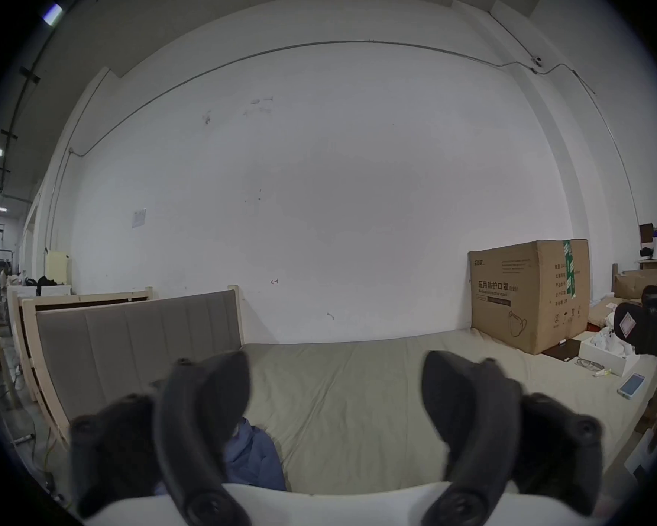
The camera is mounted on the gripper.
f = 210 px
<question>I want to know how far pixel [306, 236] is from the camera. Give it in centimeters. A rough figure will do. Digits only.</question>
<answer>128</answer>
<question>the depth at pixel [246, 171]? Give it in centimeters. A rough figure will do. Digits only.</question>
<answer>134</answer>
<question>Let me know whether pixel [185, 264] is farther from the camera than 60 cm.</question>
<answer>Yes</answer>
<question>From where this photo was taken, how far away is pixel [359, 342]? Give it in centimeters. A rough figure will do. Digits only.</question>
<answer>119</answer>
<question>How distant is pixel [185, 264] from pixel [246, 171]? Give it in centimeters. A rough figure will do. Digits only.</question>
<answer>82</answer>
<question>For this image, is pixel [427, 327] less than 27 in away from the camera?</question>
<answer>No</answer>
